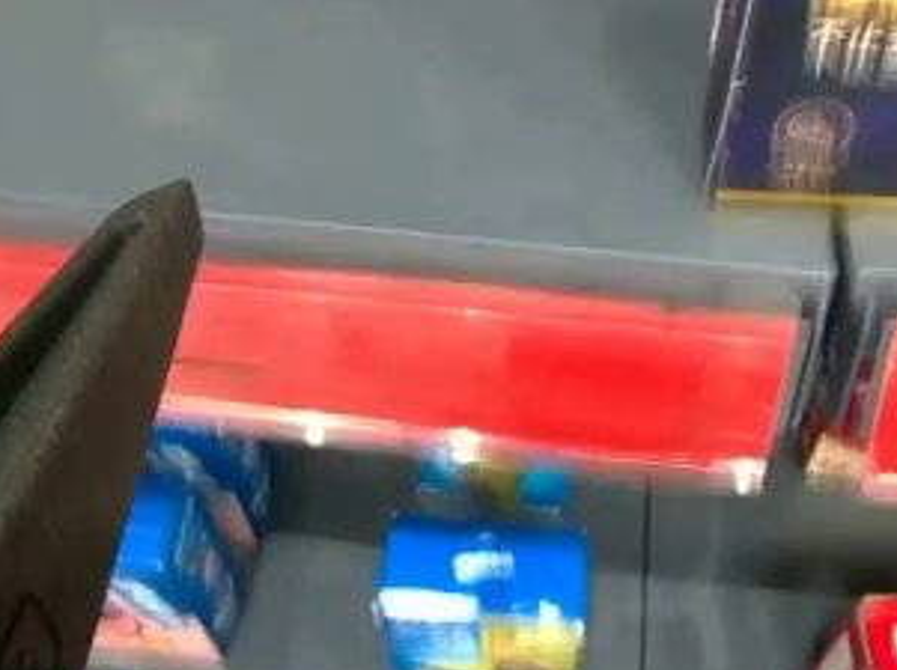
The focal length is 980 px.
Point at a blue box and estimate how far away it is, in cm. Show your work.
Location: (487, 579)
Edge pixels: (380, 595), (584, 616)
Size in pixels = sqrt((584 - 380)**2 + (616 - 595)**2) = 205 px
True size ~ 9.1 cm
Depth = focal length * true size / size in pixels = 980 * 9.1 / 205 = 43.5 cm
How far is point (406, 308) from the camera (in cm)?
21.4
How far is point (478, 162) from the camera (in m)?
0.229
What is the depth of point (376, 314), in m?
0.216
